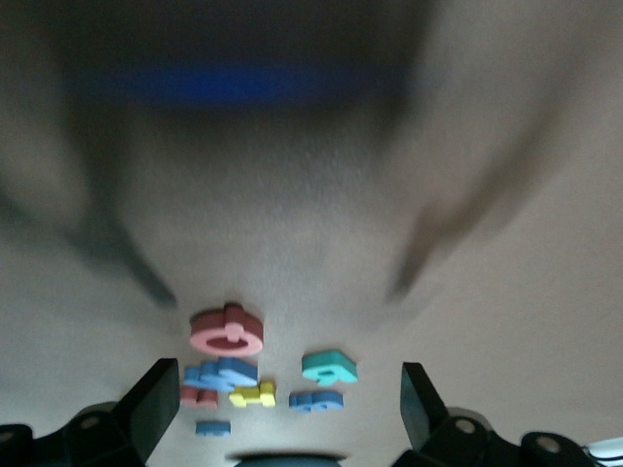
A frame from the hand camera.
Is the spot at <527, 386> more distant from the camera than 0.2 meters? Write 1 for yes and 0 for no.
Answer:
1
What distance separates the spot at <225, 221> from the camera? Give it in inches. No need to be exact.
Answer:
Roughly 4 inches from the viewpoint.
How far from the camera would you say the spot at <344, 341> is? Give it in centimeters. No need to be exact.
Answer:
Approximately 19 centimeters.
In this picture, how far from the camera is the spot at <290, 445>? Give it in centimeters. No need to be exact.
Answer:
It's 47 centimeters away.
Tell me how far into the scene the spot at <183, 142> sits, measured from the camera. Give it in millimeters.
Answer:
Approximately 89 millimeters.
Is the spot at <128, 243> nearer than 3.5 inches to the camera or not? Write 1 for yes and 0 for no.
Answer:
0
